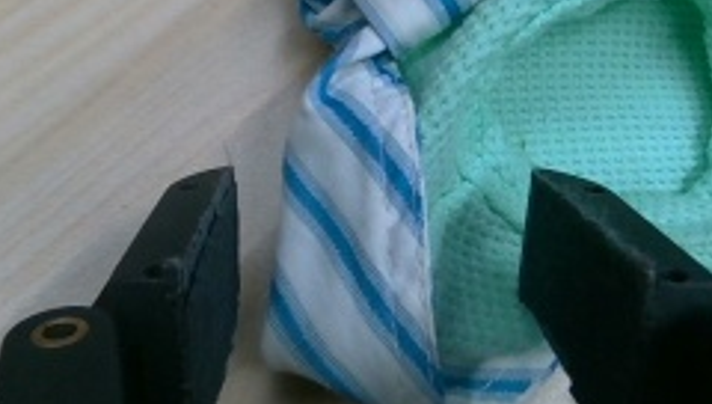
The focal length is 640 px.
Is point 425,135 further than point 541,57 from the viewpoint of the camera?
No

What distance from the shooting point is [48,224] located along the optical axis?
0.379ft

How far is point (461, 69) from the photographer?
10.8 centimetres

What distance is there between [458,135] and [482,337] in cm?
3.5

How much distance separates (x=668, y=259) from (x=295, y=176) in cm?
5.3

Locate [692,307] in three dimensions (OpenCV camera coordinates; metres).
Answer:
(0.035, 0.011, 0.069)

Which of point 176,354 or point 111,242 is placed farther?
point 111,242

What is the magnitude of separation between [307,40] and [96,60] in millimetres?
44

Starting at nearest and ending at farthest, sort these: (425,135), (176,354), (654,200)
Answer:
(176,354) < (425,135) < (654,200)

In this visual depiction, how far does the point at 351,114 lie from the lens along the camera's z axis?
10.1cm

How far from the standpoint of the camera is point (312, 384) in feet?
0.37

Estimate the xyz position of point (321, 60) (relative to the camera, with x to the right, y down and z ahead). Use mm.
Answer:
(-7, -30, 135)

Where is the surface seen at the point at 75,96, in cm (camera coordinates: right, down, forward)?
(-5.6, -2.1, 12.4)

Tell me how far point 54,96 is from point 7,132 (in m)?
0.01

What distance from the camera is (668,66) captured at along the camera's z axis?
0.446ft

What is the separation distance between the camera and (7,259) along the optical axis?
4.42 inches

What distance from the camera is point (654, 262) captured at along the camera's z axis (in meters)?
0.07

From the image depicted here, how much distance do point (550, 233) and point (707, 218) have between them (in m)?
0.06

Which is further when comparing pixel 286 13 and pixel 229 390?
pixel 286 13

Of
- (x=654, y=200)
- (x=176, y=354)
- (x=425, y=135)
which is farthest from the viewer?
(x=654, y=200)

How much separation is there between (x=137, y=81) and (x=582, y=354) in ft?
0.31

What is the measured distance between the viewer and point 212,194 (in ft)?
0.29

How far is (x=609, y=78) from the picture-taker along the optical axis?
0.13 metres
